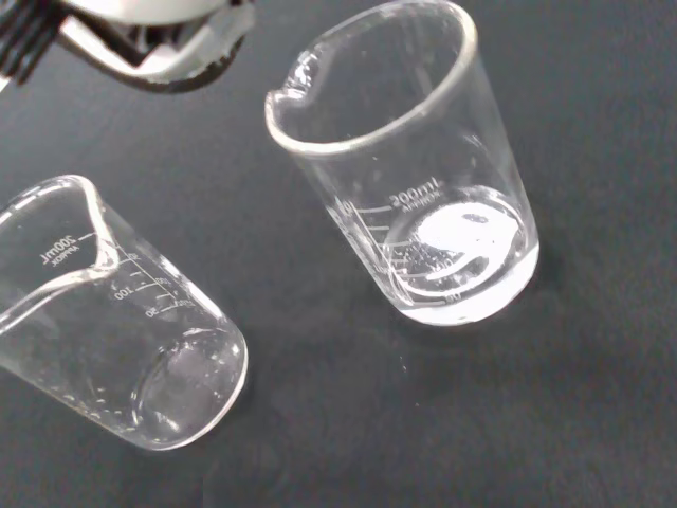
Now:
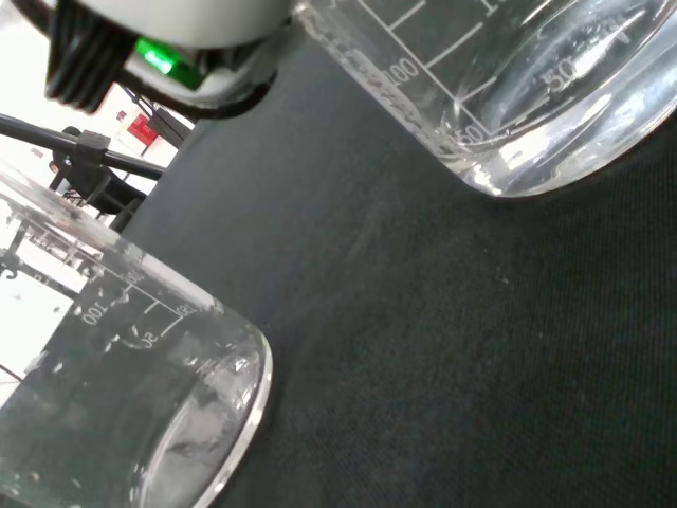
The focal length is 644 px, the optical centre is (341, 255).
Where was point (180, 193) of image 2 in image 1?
[87, 99]
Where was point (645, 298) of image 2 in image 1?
[464, 405]
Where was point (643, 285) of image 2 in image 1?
[464, 398]
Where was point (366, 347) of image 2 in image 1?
[318, 370]
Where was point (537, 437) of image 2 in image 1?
[410, 453]
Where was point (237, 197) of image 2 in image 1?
[176, 161]
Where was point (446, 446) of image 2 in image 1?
[366, 444]
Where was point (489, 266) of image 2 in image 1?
[396, 351]
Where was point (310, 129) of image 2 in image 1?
[254, 134]
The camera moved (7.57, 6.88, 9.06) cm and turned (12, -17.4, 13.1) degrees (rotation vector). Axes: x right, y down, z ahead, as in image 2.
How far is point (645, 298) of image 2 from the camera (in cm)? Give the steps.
Same point in image 1: (464, 405)
Lens distortion: small
Corrected for the turn = (464, 405) rotated by (-12, 17.4, -13.1) degrees = (762, 522)
Shift in y = 522 - 298 = 224 px
Pixels from centre = 522 - 255 = 267 px
Depth = (focal length * move down - pixels from centre * move ahead) / shift = (644 * 6.88 - 267 * 9.06) / 224 = (4430.72 - 2419.02) / 224 = 2011.7 / 224 = 9.0 cm
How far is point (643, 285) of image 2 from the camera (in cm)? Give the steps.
Same point in image 1: (464, 398)
Lens distortion: small
Corrected for the turn = (464, 398) rotated by (-12, 17.4, -13.1) degrees = (759, 513)
Shift in y = 513 - 285 = 228 px
Pixels from centre = 513 - 255 = 258 px
Depth = (focal length * move down - pixels from centre * move ahead) / shift = (644 * 6.88 - 258 * 9.06) / 228 = (4430.72 - 2337.48) / 228 = 2093.24 / 228 = 9.2 cm
